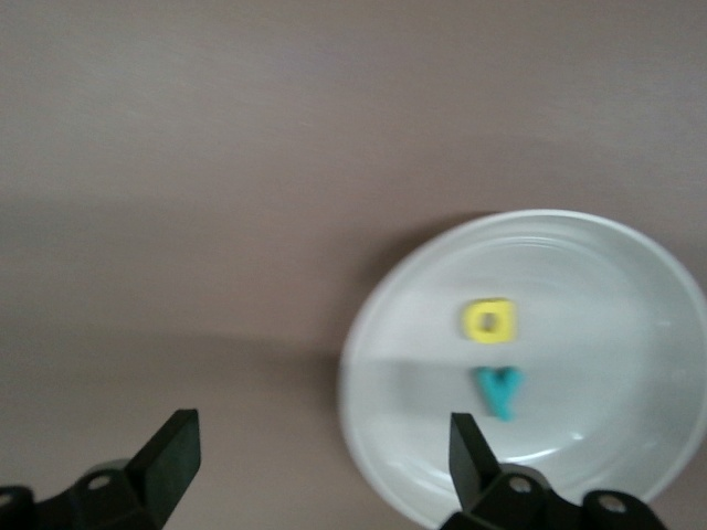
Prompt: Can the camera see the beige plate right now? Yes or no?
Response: Yes

